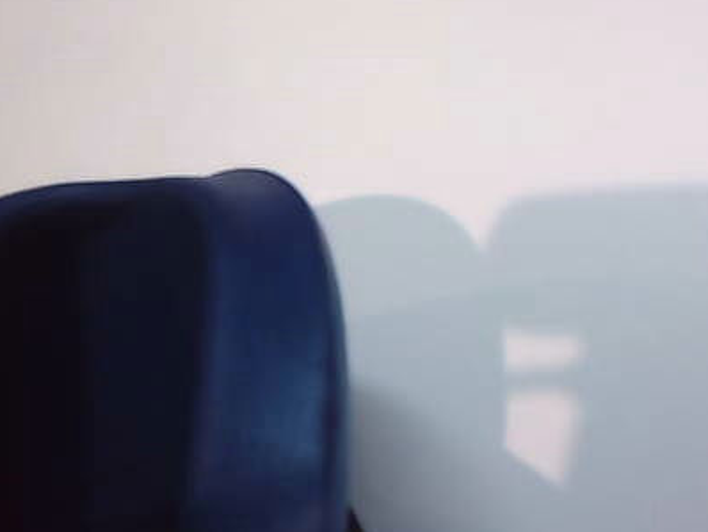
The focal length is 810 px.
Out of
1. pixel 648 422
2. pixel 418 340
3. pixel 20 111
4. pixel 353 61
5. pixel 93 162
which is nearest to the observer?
pixel 648 422

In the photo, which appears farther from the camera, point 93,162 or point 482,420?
point 93,162

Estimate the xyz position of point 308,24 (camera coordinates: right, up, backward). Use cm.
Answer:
(-1.1, 6.0, -19.8)

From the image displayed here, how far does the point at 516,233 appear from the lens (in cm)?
15.6

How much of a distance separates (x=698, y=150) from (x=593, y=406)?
4.8cm

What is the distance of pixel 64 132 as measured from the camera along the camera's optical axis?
23.7 centimetres

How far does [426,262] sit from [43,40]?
0.164 meters

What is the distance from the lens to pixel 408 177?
0.563 ft

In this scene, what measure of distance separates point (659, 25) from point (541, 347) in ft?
0.212

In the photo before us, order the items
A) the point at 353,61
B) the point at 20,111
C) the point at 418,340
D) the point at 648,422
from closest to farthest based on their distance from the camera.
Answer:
the point at 648,422 → the point at 418,340 → the point at 353,61 → the point at 20,111

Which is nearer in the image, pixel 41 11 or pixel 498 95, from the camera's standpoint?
pixel 498 95

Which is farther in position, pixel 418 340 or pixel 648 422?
pixel 418 340

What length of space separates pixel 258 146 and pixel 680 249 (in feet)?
0.331

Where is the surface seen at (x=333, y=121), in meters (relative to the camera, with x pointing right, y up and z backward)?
(-0.005, 0.034, -0.186)

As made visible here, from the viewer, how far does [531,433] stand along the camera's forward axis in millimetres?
145

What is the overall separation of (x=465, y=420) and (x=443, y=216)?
0.041 meters

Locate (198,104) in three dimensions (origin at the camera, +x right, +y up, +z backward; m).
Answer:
(-0.041, 0.043, -0.211)

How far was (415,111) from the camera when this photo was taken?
0.175 m

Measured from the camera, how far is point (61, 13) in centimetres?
25.5

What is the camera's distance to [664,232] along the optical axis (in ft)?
0.465

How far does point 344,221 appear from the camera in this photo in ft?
0.582

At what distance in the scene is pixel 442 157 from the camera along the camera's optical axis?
0.168 metres
